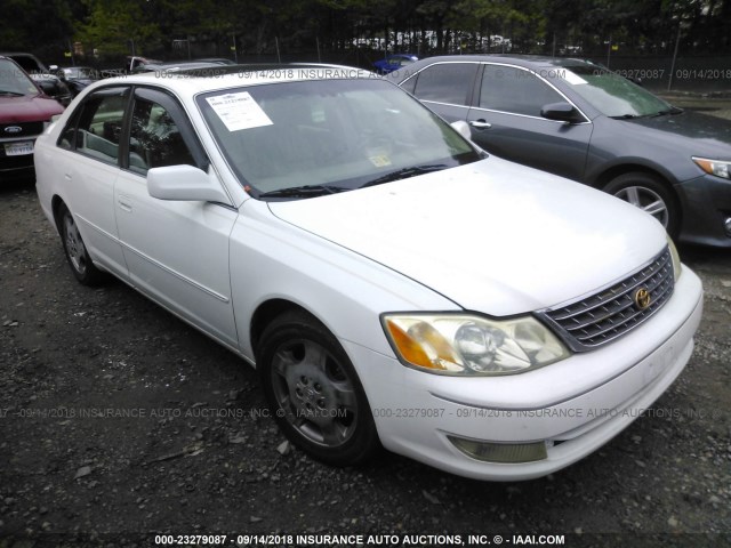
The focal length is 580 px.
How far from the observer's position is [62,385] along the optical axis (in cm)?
337

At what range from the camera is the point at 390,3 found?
27375mm

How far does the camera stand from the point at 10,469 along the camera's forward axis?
2.70 meters

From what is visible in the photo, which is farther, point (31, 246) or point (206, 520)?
point (31, 246)

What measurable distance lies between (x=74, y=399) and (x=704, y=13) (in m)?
21.5

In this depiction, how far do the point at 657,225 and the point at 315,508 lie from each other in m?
2.05

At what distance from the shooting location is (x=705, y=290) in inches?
166

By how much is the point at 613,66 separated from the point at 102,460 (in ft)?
69.9

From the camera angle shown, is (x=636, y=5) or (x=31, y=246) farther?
(x=636, y=5)

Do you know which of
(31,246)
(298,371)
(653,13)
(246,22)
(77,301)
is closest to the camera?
(298,371)

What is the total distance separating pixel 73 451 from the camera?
281cm

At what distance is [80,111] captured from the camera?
14.0 feet

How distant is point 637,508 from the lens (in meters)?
2.30

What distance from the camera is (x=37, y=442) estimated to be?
2885mm

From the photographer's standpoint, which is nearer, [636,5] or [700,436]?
[700,436]

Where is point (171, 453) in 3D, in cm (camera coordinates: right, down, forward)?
(-91, 85, 276)

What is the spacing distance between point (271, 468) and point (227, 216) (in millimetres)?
1168

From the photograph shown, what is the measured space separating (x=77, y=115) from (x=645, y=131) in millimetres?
4454

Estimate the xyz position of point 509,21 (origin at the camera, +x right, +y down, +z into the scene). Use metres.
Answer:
(5.87, -10.27, 23.72)

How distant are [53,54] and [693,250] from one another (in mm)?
39110

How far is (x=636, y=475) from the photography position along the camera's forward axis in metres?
2.46

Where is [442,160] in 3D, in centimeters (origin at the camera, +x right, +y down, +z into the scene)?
(43, -64, 327)

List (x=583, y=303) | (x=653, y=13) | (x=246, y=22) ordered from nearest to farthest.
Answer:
1. (x=583, y=303)
2. (x=653, y=13)
3. (x=246, y=22)
